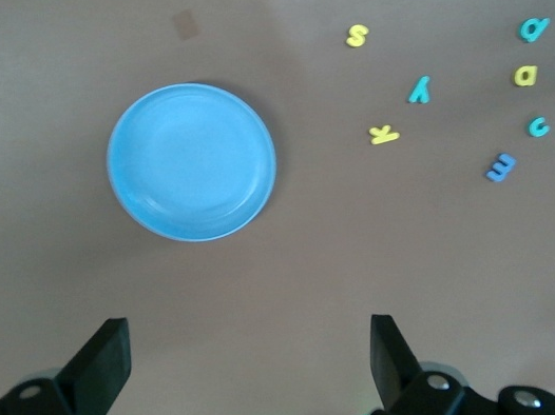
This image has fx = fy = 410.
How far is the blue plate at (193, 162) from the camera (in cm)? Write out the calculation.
True size ≈ 19.6 cm
Edges: (108, 162), (274, 162)
Size in pixels = 274 − 108 = 166 px
Depth = focal length × true size ÷ size in pixels = 410 × 19.6 ÷ 166 = 48.4 cm
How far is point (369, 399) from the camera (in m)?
0.644
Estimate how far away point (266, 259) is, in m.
0.559
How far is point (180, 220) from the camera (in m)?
0.525
